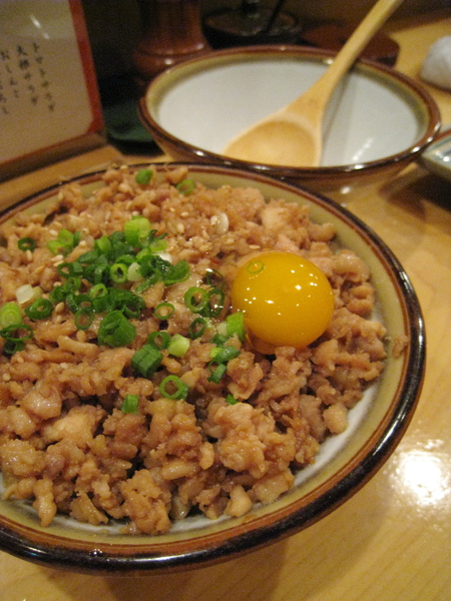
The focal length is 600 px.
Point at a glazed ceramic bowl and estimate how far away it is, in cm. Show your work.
Pixel: (269, 85)
Opposite edges: (142, 97), (437, 127)
Size in pixels = sqrt((437 - 142)^2 + (127 - 97)^2) = 297 px
Real size: about 17.4 cm
Distance from the camera = focal length * real size / size in pixels = 600 * 17.4 / 297 = 35.2 cm
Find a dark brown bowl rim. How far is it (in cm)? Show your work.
Pixel: (295, 170)
Opposite edges: (138, 107), (439, 125)
Size in pixels = sqrt((439 - 138)^2 + (125 - 107)^2) = 302 px
Real size: about 14.1 cm
Distance from the camera = focal length * real size / size in pixels = 600 * 14.1 / 302 = 28.0 cm
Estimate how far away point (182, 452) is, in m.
0.18
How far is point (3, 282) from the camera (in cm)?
22.1
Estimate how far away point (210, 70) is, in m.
0.35
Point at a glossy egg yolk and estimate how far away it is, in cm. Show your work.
Pixel: (283, 298)
Opposite edges: (239, 267), (326, 328)
Size in pixels = sqrt((326 - 239)^2 + (328 - 267)^2) = 106 px
Real size: about 3.7 cm
Distance from the camera = focal length * real size / size in pixels = 600 * 3.7 / 106 = 20.9 cm
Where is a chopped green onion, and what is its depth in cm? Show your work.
Pixel: (115, 330)
Opposite edges: (98, 330), (135, 331)
Size in pixels = sqrt((135 - 98)^2 + (331 - 330)^2) = 37 px
Real size: about 1.2 cm
Distance from the camera = focal length * real size / size in pixels = 600 * 1.2 / 37 = 19.5 cm
